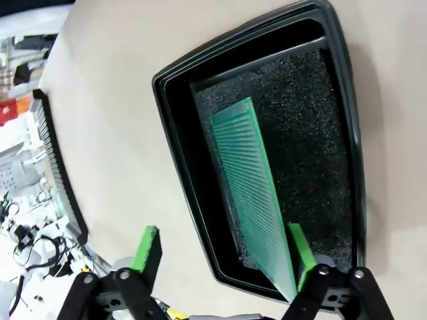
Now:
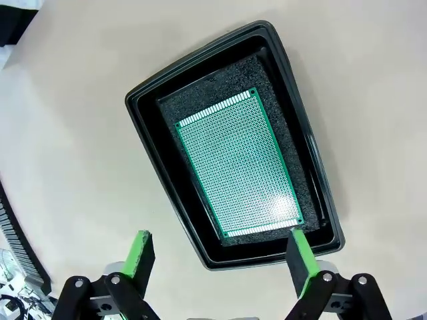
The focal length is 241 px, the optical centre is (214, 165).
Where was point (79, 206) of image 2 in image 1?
[117, 175]
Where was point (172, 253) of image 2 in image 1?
[194, 247]
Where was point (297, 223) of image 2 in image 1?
hidden
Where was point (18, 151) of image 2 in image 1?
[71, 109]
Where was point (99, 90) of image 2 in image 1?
[141, 63]
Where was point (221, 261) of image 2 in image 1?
[233, 278]
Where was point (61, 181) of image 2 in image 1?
[104, 147]
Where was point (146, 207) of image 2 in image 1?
[175, 195]
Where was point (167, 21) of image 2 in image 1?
out of view
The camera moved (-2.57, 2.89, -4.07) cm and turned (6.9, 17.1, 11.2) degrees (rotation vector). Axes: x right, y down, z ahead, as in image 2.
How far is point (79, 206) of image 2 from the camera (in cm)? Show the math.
Same point in image 1: (117, 175)
Lens distortion: too large to triangulate
Depth by eye ≈ 32.9 cm
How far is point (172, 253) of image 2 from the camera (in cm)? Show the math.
Same point in image 1: (194, 247)
Lens distortion: too large to triangulate
Depth by eye ≈ 28.4 cm
